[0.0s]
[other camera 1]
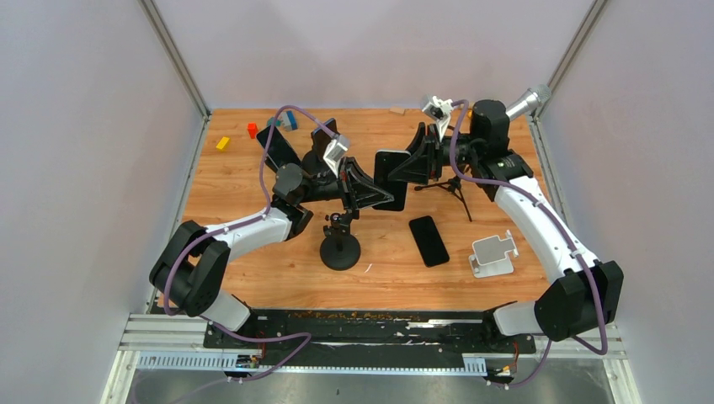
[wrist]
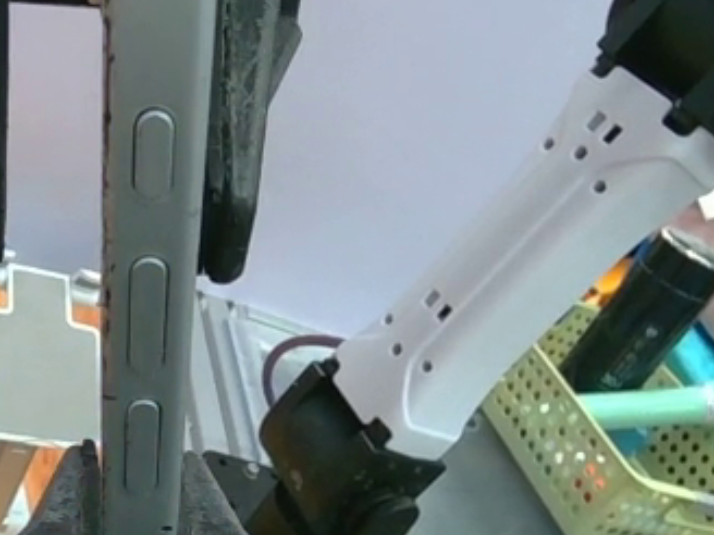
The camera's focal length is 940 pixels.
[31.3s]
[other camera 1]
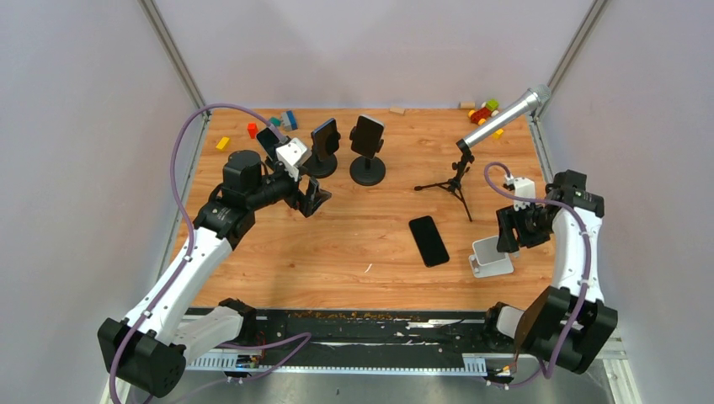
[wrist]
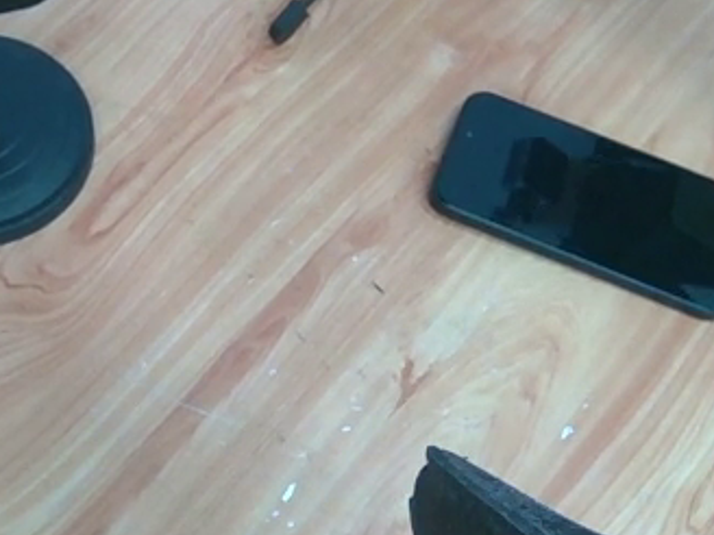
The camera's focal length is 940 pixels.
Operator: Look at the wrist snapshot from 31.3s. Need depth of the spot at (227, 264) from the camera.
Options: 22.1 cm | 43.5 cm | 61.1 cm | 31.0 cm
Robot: 43.5 cm
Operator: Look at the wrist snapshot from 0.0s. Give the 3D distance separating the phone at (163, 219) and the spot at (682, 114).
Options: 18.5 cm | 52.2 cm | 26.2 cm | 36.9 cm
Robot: 36.9 cm
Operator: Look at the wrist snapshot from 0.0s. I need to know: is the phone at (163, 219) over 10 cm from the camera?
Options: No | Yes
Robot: No
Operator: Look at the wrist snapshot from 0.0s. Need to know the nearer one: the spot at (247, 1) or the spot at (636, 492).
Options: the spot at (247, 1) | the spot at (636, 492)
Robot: the spot at (247, 1)
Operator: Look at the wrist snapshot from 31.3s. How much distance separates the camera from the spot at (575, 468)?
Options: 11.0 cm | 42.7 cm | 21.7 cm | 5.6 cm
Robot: 42.7 cm
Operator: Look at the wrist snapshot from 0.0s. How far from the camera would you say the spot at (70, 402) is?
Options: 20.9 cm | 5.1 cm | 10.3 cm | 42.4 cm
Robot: 42.4 cm
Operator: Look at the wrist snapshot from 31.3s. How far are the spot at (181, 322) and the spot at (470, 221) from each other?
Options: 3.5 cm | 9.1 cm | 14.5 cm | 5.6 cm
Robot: 14.5 cm
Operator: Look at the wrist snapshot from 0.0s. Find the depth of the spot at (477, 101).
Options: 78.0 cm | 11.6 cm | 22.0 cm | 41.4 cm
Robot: 78.0 cm
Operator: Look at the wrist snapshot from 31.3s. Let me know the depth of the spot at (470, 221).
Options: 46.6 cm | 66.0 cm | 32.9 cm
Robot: 46.6 cm
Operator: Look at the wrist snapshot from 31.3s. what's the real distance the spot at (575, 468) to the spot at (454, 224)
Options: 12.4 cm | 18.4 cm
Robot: 12.4 cm
